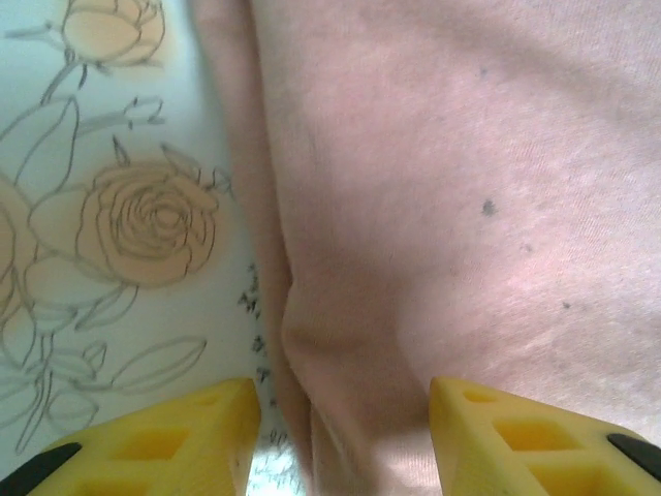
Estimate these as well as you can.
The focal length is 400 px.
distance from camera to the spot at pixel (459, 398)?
Roughly 78 mm.
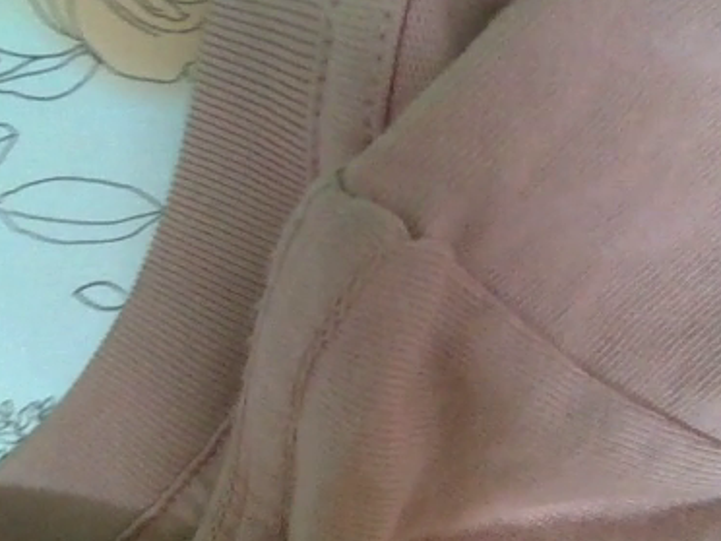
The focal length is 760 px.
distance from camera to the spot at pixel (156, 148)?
Roughly 92 mm.
